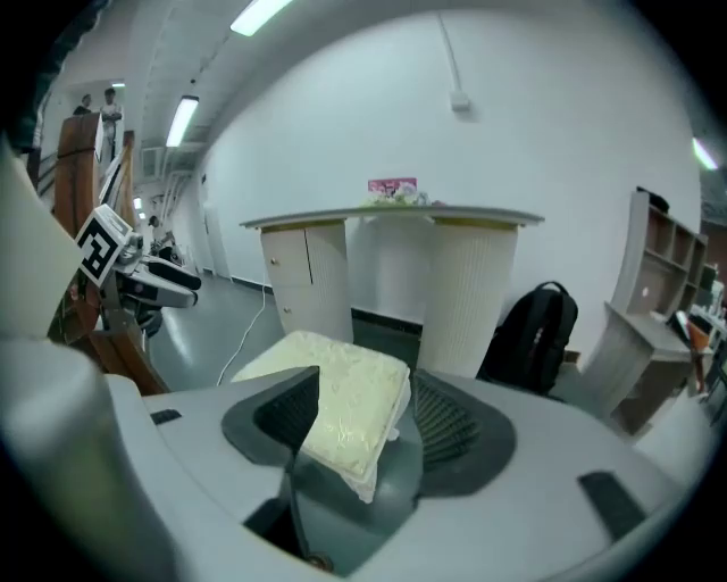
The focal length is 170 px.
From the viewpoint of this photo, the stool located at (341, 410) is 29.1cm away.
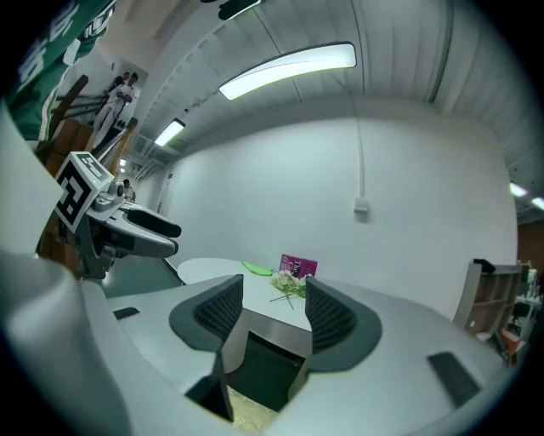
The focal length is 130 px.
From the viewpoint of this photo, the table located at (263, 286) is 62.4cm away.
